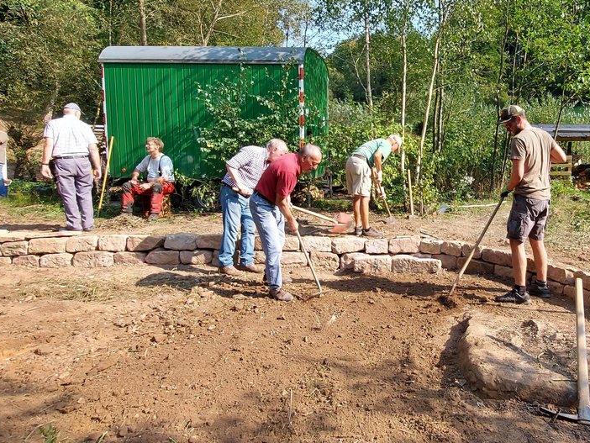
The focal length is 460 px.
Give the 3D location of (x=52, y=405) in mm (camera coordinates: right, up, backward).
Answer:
(-1402, -1061, -3131)

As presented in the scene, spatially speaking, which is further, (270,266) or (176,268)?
(176,268)

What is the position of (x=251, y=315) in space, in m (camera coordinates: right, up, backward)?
(-0.35, -0.81, -4.31)

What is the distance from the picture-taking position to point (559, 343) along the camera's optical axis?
311 centimetres

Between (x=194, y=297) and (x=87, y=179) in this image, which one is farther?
(x=87, y=179)

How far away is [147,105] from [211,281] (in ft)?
13.7

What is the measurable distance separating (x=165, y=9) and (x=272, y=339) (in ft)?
44.0

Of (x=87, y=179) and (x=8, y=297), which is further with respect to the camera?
(x=87, y=179)

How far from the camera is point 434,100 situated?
9.09 metres

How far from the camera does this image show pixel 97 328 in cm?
418

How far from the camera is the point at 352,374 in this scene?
3.25 metres

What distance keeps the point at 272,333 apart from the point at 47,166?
385 cm

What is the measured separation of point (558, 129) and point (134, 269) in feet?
26.0

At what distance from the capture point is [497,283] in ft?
15.0

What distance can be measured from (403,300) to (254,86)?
4.76 meters

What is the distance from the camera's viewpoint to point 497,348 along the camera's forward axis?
313cm

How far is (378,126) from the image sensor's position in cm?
735

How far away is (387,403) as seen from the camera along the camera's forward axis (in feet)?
9.53

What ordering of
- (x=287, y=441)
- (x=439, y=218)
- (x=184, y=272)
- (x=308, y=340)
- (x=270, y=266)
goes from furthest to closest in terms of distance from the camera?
(x=439, y=218)
(x=184, y=272)
(x=270, y=266)
(x=308, y=340)
(x=287, y=441)

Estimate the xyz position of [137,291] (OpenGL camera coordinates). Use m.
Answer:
(-1.55, -0.66, -5.05)

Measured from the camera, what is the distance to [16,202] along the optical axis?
839cm

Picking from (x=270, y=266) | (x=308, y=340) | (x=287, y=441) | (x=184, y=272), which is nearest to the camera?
(x=287, y=441)

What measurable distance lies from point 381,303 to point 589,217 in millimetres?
4147
